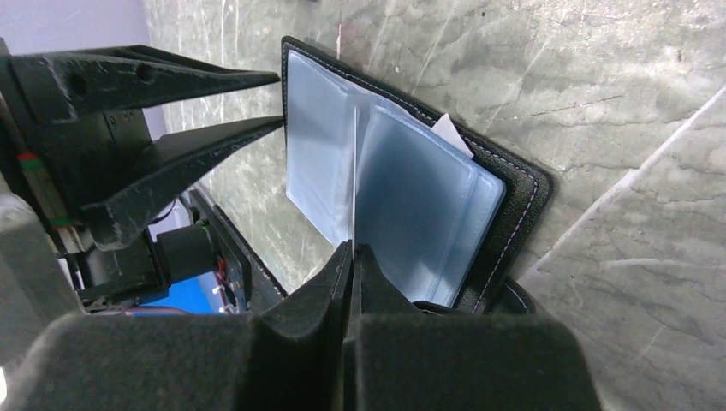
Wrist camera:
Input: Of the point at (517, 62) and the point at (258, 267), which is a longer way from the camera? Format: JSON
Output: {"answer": "point at (258, 267)"}
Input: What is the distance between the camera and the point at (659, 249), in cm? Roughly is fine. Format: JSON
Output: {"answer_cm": 9}
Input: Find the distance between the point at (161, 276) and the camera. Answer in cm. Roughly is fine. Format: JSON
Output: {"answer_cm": 40}
